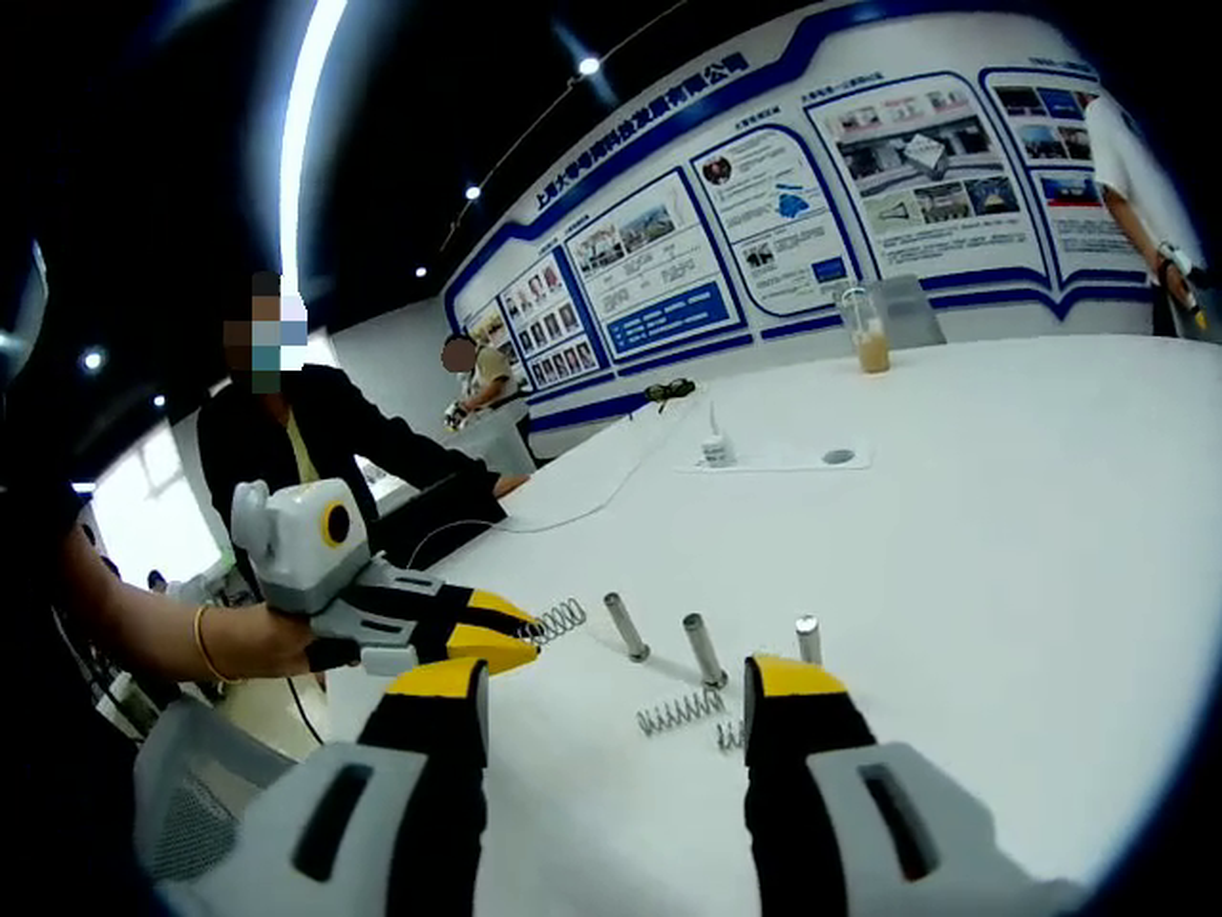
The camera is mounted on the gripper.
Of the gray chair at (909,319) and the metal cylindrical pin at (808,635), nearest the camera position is the metal cylindrical pin.
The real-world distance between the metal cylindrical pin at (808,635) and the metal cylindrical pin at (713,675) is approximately 3.0 inches.
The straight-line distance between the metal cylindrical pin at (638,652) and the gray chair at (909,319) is 65.6 inches.
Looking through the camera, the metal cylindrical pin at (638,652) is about 10.7 inches away.
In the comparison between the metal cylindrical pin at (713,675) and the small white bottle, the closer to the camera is the metal cylindrical pin.
